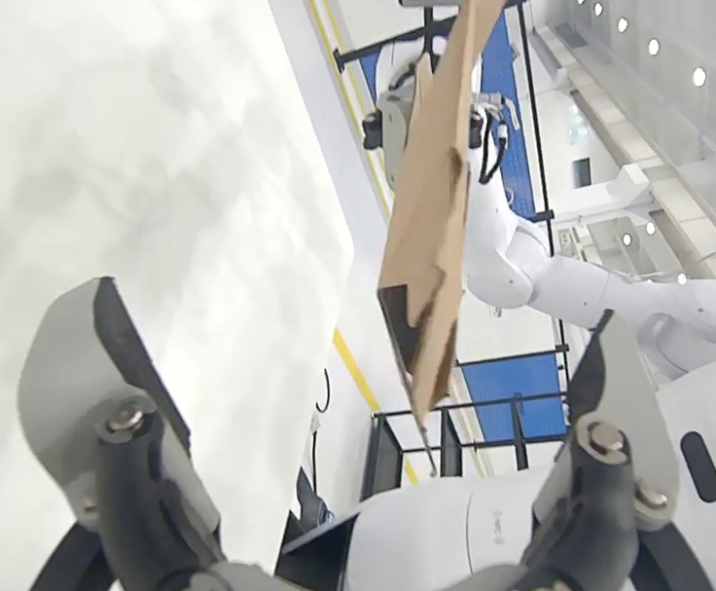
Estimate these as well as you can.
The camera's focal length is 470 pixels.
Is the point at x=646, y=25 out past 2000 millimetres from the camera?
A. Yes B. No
A
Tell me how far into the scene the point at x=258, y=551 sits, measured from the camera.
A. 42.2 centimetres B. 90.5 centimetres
A
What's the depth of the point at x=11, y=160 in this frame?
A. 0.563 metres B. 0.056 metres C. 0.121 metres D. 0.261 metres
D
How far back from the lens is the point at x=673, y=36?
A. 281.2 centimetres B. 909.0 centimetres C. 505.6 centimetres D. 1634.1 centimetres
C
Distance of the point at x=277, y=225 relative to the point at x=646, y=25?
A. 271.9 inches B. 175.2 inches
A
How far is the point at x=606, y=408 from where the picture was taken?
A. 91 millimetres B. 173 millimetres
A
